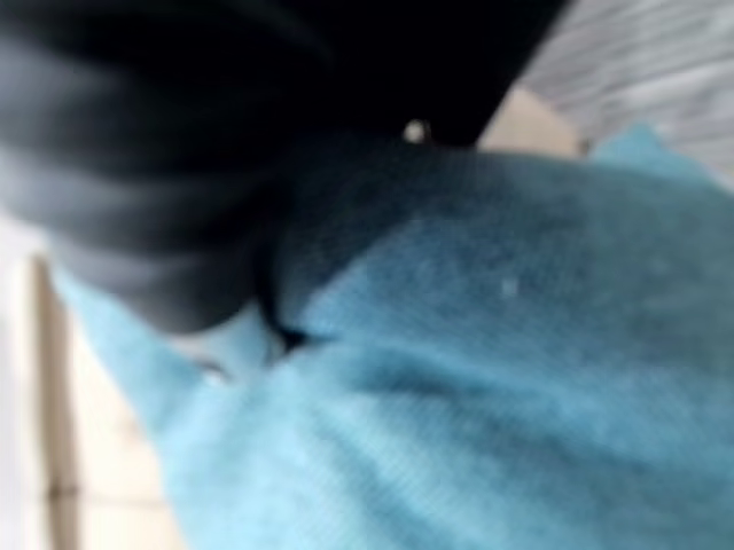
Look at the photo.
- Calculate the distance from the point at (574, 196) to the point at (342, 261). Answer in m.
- 0.048 metres.
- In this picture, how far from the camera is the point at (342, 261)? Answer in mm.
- 74 millimetres.
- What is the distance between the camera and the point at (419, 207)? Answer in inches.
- 2.8 inches.
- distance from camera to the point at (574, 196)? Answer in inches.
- 2.9 inches.
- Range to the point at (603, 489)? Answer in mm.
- 71 millimetres.
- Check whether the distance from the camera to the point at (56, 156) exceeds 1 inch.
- Yep.
